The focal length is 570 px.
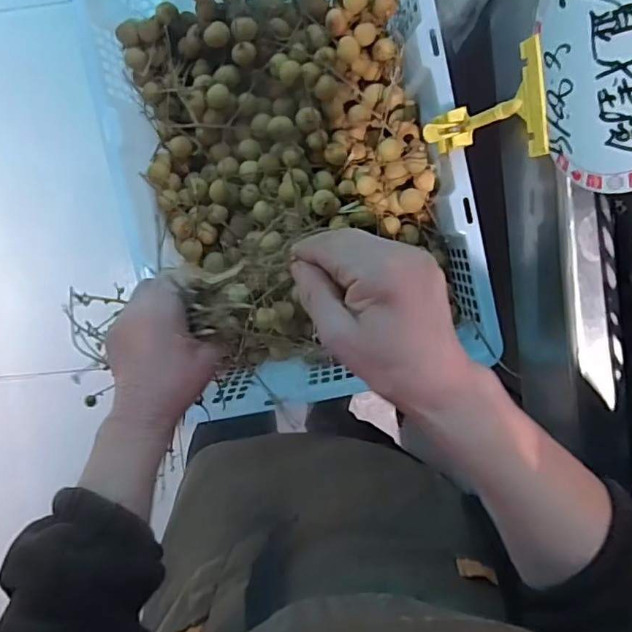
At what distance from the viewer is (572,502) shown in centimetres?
31.1

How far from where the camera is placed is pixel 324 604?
1.046 feet

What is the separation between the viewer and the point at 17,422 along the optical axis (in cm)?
134.3

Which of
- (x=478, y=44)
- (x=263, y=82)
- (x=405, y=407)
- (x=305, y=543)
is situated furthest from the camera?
(x=263, y=82)

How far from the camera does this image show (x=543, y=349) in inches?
22.26

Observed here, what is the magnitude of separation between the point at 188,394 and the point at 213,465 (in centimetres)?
31.8

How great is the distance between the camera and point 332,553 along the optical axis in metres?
0.438

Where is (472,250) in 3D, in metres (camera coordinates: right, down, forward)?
(0.156, -0.067, 0.573)

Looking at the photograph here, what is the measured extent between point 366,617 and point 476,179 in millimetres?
411

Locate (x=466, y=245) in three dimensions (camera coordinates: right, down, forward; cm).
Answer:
(15.0, -7.1, 57.3)

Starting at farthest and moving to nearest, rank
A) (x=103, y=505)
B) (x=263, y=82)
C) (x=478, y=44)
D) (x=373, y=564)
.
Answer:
(x=263, y=82) → (x=478, y=44) → (x=373, y=564) → (x=103, y=505)

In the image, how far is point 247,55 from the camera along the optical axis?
1.975ft

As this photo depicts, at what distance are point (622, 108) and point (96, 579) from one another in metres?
0.427

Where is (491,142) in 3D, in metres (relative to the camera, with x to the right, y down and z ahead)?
(0.168, -0.168, 0.544)

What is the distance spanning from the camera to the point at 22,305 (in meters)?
1.297

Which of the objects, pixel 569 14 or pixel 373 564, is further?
pixel 373 564

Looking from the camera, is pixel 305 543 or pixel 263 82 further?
pixel 263 82

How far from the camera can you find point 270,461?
67.7 centimetres

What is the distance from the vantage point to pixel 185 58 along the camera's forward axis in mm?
631

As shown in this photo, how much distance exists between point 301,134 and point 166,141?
15.8cm

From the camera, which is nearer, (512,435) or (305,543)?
(512,435)

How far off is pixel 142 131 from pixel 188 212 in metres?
0.104

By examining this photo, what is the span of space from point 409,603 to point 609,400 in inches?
9.39
